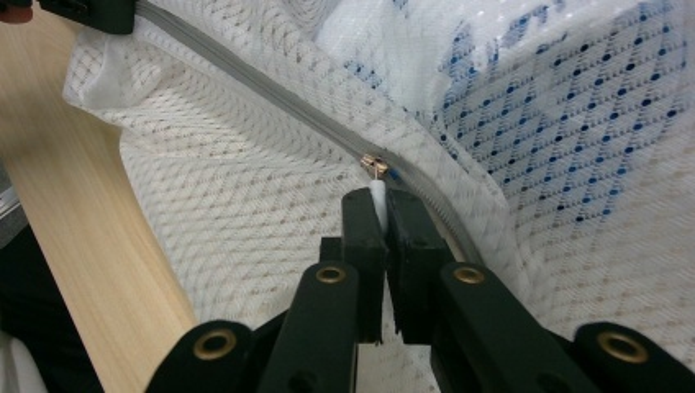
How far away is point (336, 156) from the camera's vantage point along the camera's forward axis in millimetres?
146

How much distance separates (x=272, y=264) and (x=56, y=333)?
0.214 meters

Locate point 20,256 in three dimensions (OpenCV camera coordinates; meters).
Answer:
(-0.266, 0.049, 0.289)

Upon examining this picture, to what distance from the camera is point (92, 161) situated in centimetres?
23.1

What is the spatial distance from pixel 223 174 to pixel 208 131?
3.2cm

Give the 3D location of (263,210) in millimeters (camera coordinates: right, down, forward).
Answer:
(-37, 6, 157)

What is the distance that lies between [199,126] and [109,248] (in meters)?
0.084

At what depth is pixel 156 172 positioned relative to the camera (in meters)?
0.185

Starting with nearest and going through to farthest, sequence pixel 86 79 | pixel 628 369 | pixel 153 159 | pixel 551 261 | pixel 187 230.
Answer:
pixel 628 369
pixel 551 261
pixel 187 230
pixel 153 159
pixel 86 79

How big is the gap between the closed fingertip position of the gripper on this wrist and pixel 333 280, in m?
0.048

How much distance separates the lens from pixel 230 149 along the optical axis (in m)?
0.181

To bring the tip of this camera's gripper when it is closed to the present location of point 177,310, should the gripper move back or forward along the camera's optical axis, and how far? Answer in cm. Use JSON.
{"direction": "forward", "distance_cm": 5.7}

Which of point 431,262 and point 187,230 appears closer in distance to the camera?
point 431,262

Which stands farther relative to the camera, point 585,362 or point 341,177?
point 341,177

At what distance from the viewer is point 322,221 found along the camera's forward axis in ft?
0.461

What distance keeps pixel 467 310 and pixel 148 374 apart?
0.159 meters

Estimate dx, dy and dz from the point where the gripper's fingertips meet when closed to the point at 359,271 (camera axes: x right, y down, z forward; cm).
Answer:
(-0.6, 0.9, -3.7)

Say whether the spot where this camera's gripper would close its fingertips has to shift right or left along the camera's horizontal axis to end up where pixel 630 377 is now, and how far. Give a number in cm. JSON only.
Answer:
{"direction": "right", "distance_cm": 3.0}

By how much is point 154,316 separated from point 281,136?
0.347 ft

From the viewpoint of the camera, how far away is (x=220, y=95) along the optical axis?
0.624ft

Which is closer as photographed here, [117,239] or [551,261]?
[551,261]

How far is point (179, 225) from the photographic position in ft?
0.555

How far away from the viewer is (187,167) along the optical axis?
0.182 metres

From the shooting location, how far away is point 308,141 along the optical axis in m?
0.159

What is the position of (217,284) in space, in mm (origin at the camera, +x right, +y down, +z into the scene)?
(-52, 35, 142)

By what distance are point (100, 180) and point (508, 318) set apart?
0.806ft

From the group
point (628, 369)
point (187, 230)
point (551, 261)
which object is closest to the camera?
point (628, 369)
